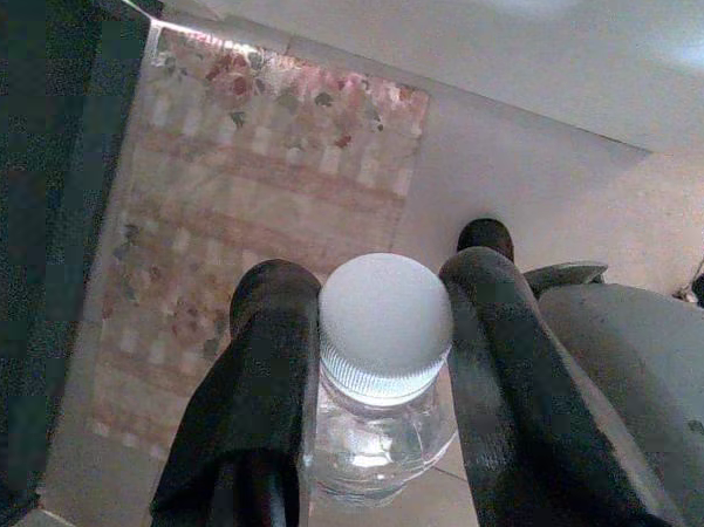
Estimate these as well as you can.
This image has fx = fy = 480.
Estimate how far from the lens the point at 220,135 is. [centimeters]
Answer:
67.7 centimeters
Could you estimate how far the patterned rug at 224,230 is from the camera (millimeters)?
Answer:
697 millimeters
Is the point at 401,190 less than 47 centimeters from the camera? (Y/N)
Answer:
N
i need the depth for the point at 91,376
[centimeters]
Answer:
77.7 centimeters
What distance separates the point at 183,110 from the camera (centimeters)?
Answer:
68.1 centimeters
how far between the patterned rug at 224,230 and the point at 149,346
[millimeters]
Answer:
229 millimeters
